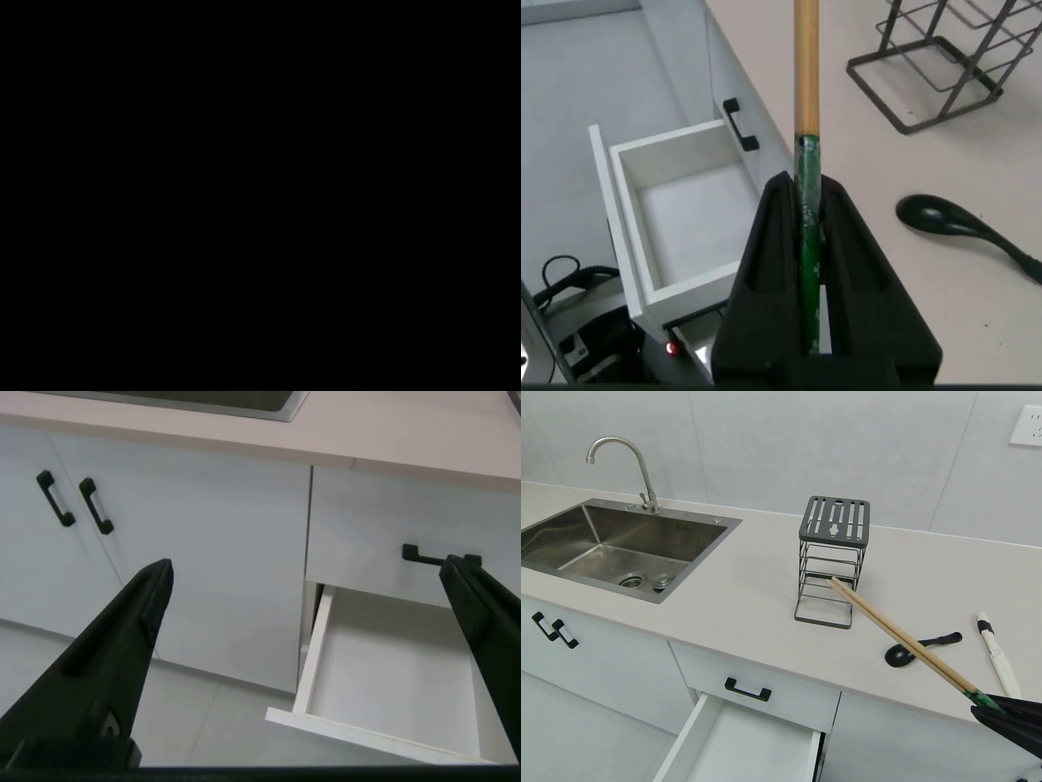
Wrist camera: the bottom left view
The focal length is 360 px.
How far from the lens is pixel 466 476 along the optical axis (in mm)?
364

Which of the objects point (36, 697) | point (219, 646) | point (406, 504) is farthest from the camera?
point (219, 646)

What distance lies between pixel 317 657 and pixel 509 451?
35.2 centimetres

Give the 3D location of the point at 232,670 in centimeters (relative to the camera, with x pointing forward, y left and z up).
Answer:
(88.9, 7.0, -21.1)

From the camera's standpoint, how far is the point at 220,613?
709 mm

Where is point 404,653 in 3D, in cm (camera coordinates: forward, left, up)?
(66.7, -28.2, -13.0)

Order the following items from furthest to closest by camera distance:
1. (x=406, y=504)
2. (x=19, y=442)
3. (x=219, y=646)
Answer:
1. (x=219, y=646)
2. (x=19, y=442)
3. (x=406, y=504)

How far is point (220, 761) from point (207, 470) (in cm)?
73.0

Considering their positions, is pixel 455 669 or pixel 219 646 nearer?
pixel 455 669

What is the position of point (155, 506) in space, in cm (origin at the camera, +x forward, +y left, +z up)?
(54.6, 15.7, 12.1)

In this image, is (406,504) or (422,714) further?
(422,714)

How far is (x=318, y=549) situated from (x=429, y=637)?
345 millimetres

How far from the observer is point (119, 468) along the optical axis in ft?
1.683

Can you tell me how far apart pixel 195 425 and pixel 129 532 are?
9.44 inches

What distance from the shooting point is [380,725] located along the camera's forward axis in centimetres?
58.7

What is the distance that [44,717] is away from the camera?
7.1 centimetres

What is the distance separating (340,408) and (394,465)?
0.146 meters

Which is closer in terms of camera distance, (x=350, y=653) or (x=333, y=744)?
(x=333, y=744)

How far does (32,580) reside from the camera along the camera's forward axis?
0.840 metres

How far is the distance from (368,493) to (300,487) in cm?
8.5

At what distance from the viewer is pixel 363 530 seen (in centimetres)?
46.1

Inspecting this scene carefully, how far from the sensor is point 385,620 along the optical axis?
714mm

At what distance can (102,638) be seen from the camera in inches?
3.65
